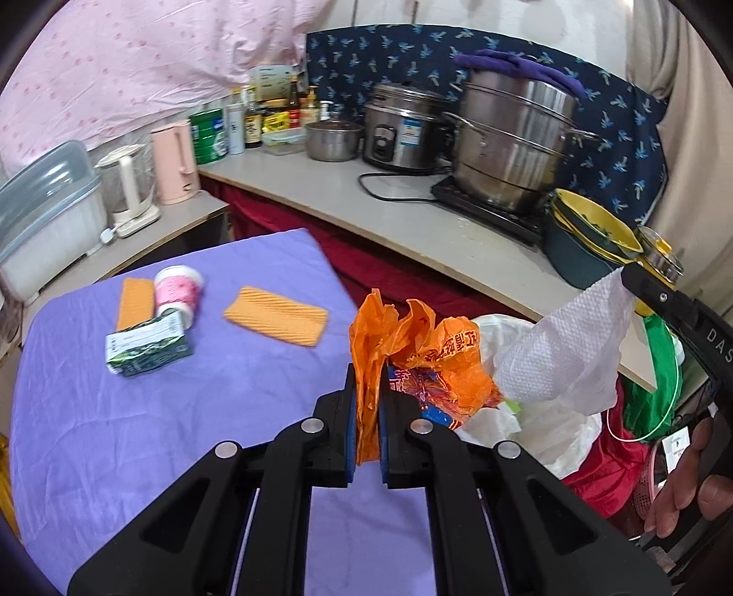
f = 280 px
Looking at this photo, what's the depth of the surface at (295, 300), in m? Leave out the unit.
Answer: 0.408
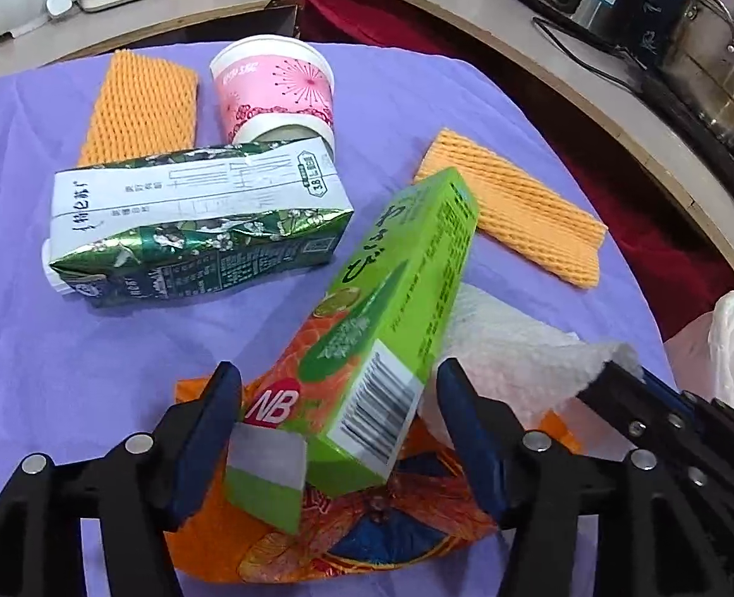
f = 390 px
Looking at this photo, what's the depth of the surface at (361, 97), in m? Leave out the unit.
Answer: 0.265
